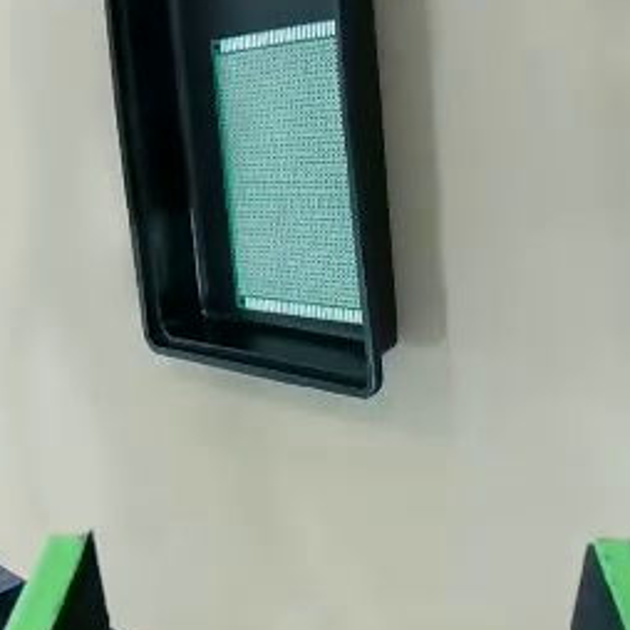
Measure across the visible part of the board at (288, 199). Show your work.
Physical span ~ 12.0 cm
Edges: (273, 30), (299, 317)
Apparent span = sqrt((299 - 273)**2 + (317 - 30)**2) = 288 px
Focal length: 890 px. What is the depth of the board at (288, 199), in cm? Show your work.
Depth = focal length * physical span / apparent span = 890 * 12.0 / 288 = 37.1 cm
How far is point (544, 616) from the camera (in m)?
0.325
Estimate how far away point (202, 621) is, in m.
0.483
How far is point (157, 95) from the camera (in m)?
0.383
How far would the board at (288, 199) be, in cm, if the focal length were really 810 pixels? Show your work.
Depth = focal length * physical span / apparent span = 810 * 12.0 / 288 = 33.8 cm
